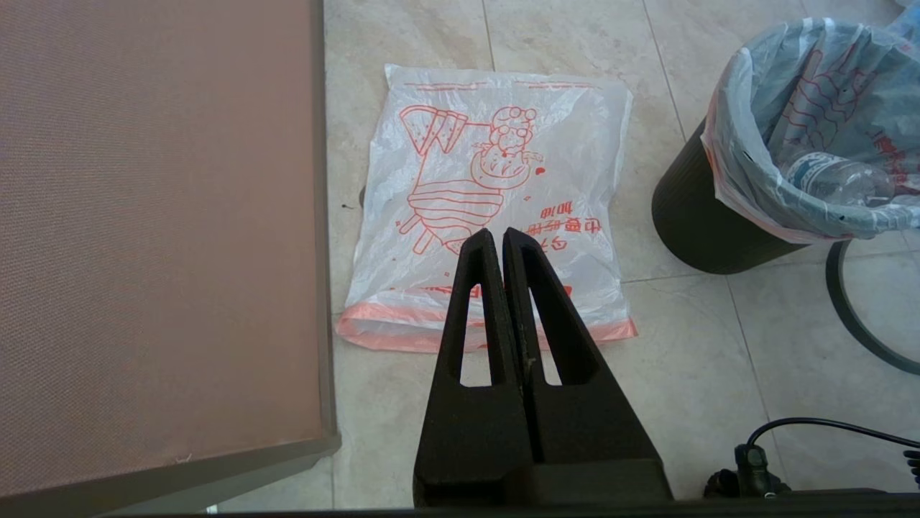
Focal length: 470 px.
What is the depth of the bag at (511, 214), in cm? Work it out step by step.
Real size ≈ 35.7 cm
Edges: (364, 205), (609, 221)
Apparent size = √((609 − 364)² + (221 − 205)²) = 246 px
Depth = focal length × real size / apparent size = 470 × 35.7 / 246 = 68.2 cm
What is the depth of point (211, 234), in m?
0.381
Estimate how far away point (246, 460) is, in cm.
38.0
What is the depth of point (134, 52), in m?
0.317
